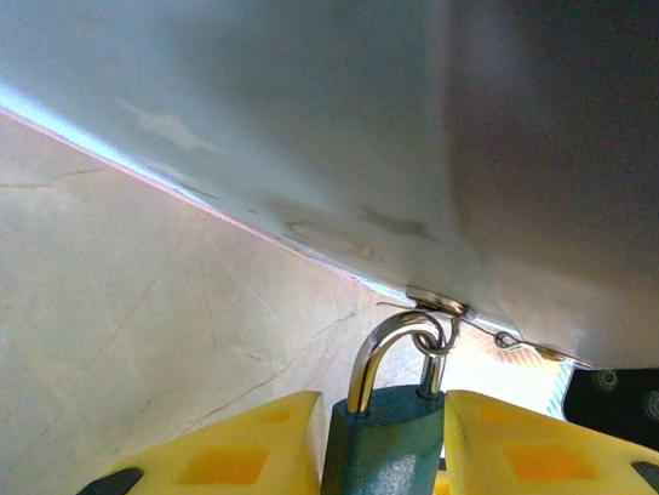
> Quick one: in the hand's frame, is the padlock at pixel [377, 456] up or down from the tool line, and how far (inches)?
Down: 0.1 inches
